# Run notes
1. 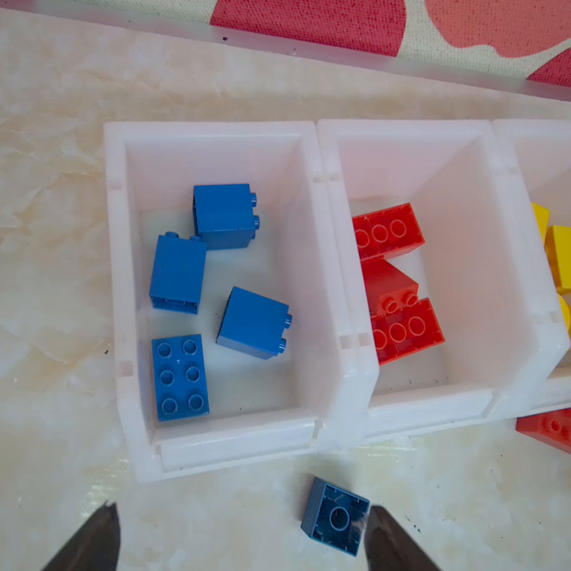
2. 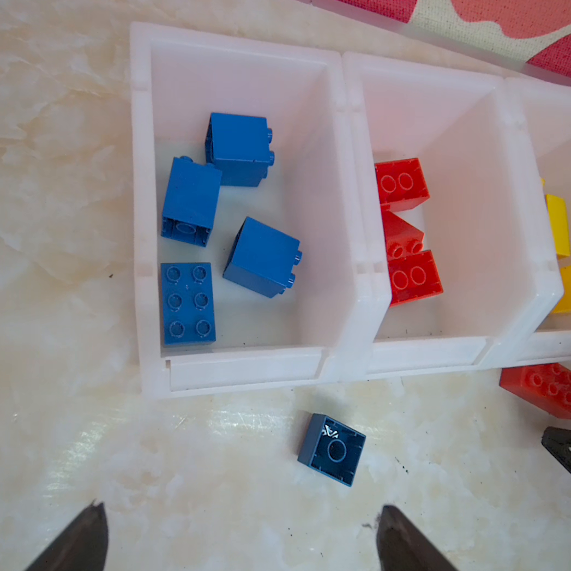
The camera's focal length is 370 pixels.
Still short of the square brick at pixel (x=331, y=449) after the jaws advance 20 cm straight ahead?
no

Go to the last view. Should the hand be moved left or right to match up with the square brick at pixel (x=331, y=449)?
right

